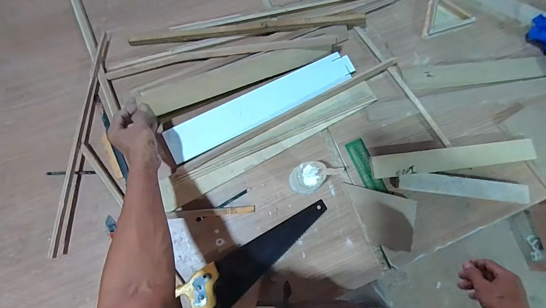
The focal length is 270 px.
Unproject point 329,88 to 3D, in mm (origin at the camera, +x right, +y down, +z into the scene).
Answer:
(133, -155, 655)

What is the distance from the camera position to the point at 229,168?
1.992 ft

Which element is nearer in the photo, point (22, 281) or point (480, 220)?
point (22, 281)

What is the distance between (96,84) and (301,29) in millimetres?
494

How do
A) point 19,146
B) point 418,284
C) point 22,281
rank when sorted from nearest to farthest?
1. point 22,281
2. point 19,146
3. point 418,284

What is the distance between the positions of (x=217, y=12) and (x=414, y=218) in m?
0.700

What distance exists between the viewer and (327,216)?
0.625 metres

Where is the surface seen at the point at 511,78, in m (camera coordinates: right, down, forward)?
(0.617, -0.195, 0.725)

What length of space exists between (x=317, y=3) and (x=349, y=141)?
378 millimetres

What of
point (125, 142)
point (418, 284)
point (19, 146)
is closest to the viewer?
point (125, 142)

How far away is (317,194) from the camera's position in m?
0.630

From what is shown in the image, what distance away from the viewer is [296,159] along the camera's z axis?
2.123 ft

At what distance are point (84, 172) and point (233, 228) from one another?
0.350 meters

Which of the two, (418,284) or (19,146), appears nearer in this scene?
(19,146)

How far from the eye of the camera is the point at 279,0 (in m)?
0.722

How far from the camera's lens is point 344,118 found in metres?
0.662

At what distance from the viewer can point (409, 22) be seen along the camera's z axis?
727 millimetres

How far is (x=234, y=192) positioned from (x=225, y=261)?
0.173 metres

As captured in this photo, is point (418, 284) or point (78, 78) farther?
point (418, 284)

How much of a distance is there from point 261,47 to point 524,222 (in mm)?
1616

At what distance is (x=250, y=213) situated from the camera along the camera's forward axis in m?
0.610

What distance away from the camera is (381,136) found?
67.3 centimetres

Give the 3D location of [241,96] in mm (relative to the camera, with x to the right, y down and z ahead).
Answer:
(-74, -135, 642)
